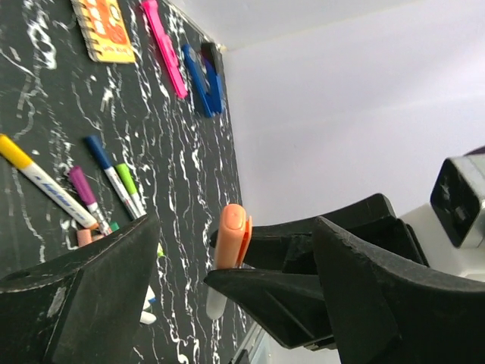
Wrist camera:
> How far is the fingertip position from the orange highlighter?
0.5 in
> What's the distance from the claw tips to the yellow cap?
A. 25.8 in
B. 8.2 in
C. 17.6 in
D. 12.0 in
B
